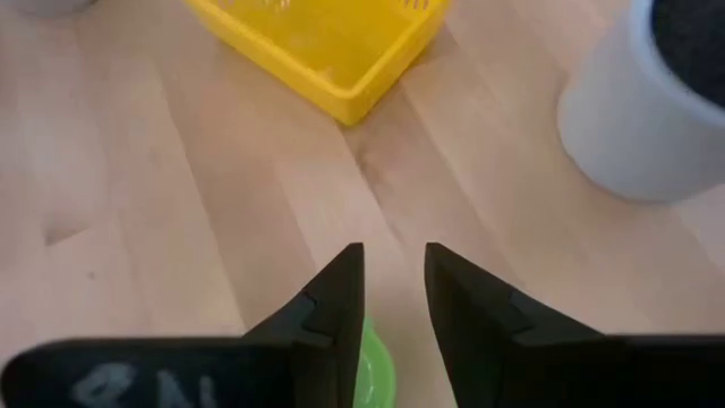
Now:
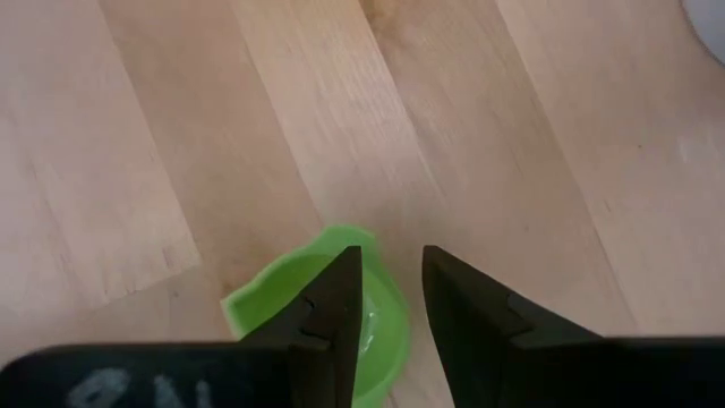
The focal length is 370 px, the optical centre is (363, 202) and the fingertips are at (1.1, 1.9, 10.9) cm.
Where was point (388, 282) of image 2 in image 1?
[380, 343]
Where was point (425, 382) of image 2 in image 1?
out of view
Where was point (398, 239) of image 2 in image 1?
[385, 310]
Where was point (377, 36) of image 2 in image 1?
[367, 178]
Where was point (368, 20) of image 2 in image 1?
[360, 168]
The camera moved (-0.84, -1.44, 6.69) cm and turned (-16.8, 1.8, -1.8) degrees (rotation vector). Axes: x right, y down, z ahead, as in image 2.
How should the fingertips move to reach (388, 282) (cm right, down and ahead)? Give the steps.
In image 1: (380, 343)
Lens distortion: small
With the camera's turn undone = (380, 343) rotated by (16.8, -1.8, 1.8) degrees = (365, 228)
Parallax in y = 228 - 282 = -54 px
Pixels from centre = 228 - 202 = 26 px
Depth = (focal length * move down - pixels from centre * move ahead) / parallax = (370 * (-1.44) - 26 * 6.69) / (-54) = (-532.8 - 173.94) / (-54) = -706.74 / (-54) = 13.1 cm
Right of the camera = (x - centre x) * depth / focal length = (388 - 363) * 13.1 / 370 = 0.9 cm
Down from the camera = (y - centre y) * depth / focal length = (282 - 202) * 13.1 / 370 = 2.8 cm
From the fingertips = (right, down, depth) - fingertips = (0.9, 2.8, 13.1) - (1.1, 1.9, 10.9) = (-0.2, 0.9, 2.2) cm
Between the fingers? no
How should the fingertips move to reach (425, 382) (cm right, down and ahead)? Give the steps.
In image 1: out of view, so can't triangulate
Depth ≈ 13.6 cm
Right of the camera = (x - centre x) * depth / focal length = (425 - 363) * 13.6 / 370 = 2.3 cm
Down from the camera = (y - centre y) * depth / focal length = (382 - 202) * 13.6 / 370 = 6.6 cm
From the fingertips = (right, down, depth) - fingertips = (2.3, 6.6, 13.6) - (1.1, 1.9, 10.9) = (1.2, 4.7, 2.7) cm
Between the fingers? no
